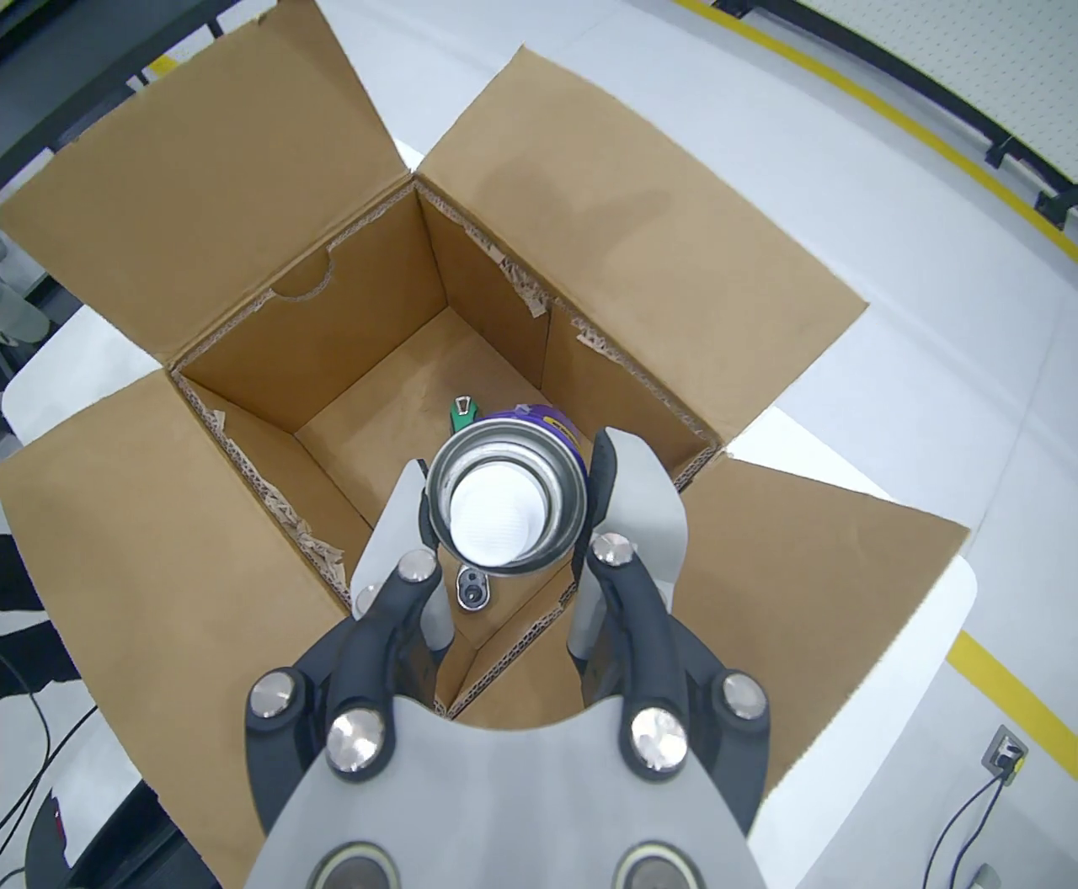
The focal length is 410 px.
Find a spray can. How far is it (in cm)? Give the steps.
Position in the image: (507, 482)
Endpoints: (430, 508), (585, 476)
Apparent span = √((585 − 430)² + (508 − 476)²) = 158 px
Real span ≈ 4.1 cm
Distance = focal length × real span / apparent span = 410 × 4.1 / 158 = 10.6 cm
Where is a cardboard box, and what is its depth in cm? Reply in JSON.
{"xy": [241, 217], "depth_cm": 25.9}
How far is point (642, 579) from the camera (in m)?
0.081
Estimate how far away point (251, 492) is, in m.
0.249
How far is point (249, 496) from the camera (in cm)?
24.7
